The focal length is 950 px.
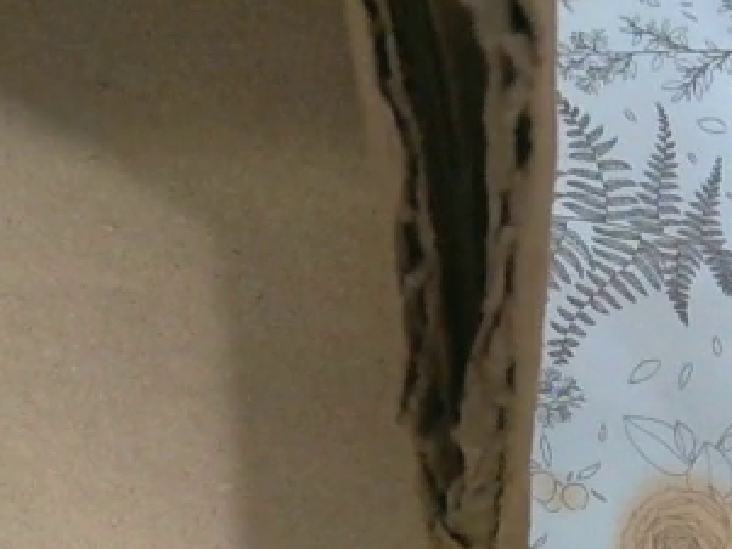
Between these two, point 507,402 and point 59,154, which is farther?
point 59,154

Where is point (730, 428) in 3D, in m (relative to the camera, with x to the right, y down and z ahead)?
(0.116, 0.049, 0.290)

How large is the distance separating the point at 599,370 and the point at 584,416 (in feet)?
0.052

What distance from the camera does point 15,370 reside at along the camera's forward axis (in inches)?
4.92

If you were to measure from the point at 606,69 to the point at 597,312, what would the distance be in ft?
0.288

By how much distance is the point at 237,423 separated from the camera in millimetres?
123

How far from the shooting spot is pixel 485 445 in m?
0.060

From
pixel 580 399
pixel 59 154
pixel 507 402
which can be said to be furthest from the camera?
pixel 580 399

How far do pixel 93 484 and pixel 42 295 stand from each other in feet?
0.085

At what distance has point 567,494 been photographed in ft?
0.925

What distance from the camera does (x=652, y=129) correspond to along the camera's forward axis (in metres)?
0.319

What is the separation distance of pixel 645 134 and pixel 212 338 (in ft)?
0.772

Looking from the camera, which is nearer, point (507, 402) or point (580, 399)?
point (507, 402)

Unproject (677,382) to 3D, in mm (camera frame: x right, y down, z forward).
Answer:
(99, 34, 293)

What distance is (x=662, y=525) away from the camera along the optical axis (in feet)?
0.920

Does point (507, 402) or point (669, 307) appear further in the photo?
point (669, 307)

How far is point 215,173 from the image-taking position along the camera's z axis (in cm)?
11.4

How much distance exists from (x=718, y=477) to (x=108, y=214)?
0.755 ft

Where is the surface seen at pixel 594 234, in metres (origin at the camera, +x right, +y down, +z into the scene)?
(0.075, -0.013, 0.307)

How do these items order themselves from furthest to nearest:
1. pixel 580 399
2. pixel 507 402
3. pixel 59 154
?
pixel 580 399, pixel 59 154, pixel 507 402

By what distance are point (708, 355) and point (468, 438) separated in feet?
0.851

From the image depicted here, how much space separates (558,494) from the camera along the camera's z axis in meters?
0.282

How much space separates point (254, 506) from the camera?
126 mm
